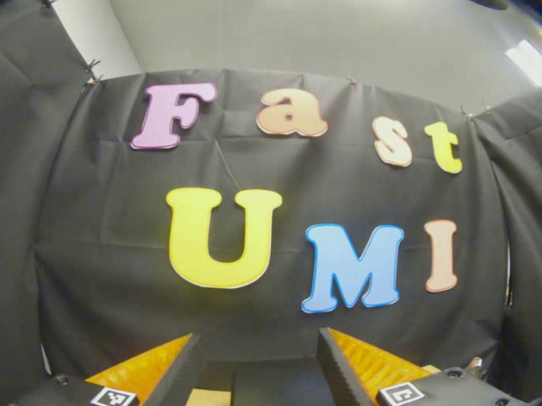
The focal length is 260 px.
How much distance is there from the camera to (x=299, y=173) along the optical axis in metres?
0.81

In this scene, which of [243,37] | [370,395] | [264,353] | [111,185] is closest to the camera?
[370,395]

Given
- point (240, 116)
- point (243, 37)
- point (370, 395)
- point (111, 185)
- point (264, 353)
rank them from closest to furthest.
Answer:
1. point (370, 395)
2. point (264, 353)
3. point (111, 185)
4. point (240, 116)
5. point (243, 37)

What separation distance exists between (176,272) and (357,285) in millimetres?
548

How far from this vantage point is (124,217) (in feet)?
2.22

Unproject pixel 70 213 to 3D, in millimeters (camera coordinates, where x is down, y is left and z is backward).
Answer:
(26, 658, -635)

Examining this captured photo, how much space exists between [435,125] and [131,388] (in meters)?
1.38

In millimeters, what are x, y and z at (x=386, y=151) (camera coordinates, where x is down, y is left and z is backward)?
(-234, -450, -888)

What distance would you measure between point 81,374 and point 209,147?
3.571 feet

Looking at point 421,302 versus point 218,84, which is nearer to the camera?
point 421,302

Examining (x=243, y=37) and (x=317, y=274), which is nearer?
(x=317, y=274)

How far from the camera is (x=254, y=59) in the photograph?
1937 mm

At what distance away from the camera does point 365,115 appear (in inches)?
36.60

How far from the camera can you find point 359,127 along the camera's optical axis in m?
0.91

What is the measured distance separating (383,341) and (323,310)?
0.930 feet

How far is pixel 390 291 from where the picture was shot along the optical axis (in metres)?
0.72

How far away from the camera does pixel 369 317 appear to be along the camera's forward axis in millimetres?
685

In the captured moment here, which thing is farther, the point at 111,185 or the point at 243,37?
the point at 243,37

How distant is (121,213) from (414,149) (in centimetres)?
114.0

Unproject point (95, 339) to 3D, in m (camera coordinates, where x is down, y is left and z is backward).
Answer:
(0.499, 0.573, -0.555)

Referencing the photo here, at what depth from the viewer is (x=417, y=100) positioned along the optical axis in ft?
3.36

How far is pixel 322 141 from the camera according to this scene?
85.6cm

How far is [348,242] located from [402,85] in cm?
214.5
